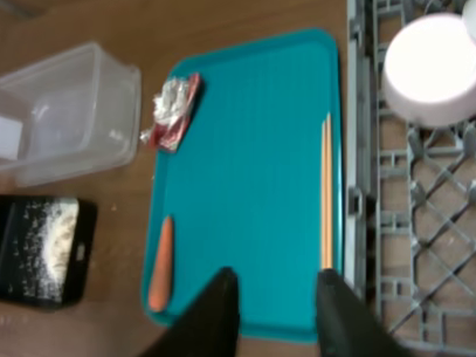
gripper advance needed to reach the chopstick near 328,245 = 11.8 inches
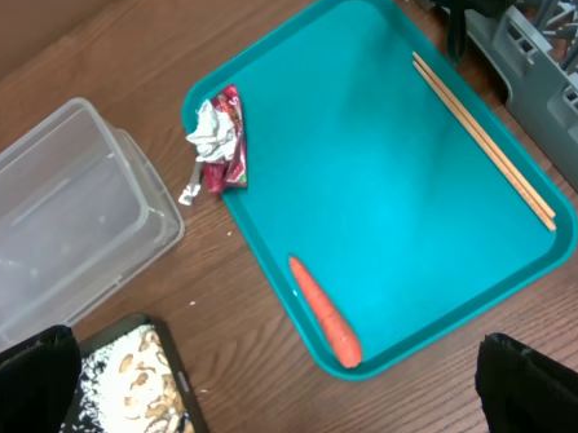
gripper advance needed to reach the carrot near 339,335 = 9.9 inches
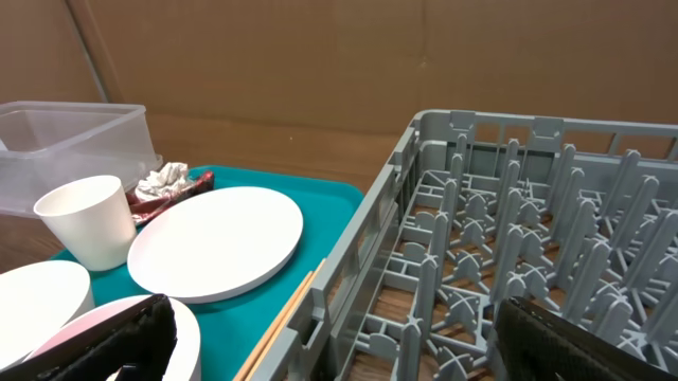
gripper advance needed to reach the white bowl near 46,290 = 6.7 inches
